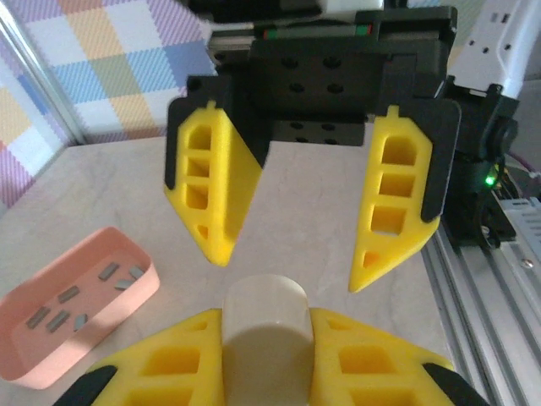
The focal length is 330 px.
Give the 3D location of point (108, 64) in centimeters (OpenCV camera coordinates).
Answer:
(-34.1, -30.3, 71.5)

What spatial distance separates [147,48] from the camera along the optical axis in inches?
26.95

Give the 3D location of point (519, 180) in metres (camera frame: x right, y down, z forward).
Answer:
(0.347, -0.032, 0.449)

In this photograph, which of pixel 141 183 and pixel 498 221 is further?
pixel 141 183

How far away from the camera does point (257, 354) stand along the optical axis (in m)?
0.070

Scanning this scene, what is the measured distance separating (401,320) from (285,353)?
311 mm

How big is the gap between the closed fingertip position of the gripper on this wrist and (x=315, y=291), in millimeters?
300

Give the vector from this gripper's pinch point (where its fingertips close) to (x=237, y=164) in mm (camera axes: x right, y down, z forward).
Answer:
(-13, -52, 51)

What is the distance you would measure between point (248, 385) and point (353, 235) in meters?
0.376

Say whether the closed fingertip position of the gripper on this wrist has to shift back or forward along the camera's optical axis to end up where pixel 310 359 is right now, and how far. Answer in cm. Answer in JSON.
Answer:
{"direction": "back", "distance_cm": 2.2}

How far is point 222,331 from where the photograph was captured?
0.245 ft

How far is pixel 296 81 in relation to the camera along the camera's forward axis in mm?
138

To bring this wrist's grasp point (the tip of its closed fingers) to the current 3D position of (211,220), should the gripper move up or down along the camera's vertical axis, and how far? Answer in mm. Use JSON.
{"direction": "up", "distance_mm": 29}

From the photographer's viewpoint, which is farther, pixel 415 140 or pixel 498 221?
pixel 498 221

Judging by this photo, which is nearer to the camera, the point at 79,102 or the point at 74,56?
the point at 74,56

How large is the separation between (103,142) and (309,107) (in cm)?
80.7

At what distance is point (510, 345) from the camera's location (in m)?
0.301

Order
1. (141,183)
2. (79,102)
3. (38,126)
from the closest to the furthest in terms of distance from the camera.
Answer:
(141,183)
(38,126)
(79,102)

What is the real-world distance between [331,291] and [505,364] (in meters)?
0.168

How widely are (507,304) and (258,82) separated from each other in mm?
343

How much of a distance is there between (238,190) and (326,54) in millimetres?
65

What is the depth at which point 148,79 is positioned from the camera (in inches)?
28.74

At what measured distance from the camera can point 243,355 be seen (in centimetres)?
7.0

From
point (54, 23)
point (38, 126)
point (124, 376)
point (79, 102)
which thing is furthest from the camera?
point (79, 102)

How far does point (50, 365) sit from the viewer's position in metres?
0.336

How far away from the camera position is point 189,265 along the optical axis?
444 millimetres

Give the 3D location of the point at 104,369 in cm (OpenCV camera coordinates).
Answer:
(-3.0, 3.1, 6.2)
